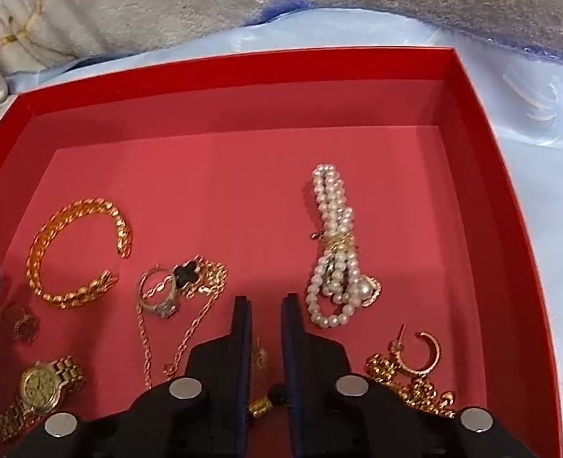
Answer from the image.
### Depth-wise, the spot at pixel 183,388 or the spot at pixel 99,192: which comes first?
The spot at pixel 183,388 is nearer the lens.

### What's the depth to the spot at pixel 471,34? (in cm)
17.5 cm or so.

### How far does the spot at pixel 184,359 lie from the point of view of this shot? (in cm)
14.8 cm or so.

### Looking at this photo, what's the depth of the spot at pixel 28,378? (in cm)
13.1 cm from the camera.

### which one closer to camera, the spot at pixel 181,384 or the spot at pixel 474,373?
The spot at pixel 181,384, by the look of it.

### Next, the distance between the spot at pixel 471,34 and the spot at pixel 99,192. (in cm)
21.6 cm

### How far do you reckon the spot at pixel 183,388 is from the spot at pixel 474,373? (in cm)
approx 10.7 cm

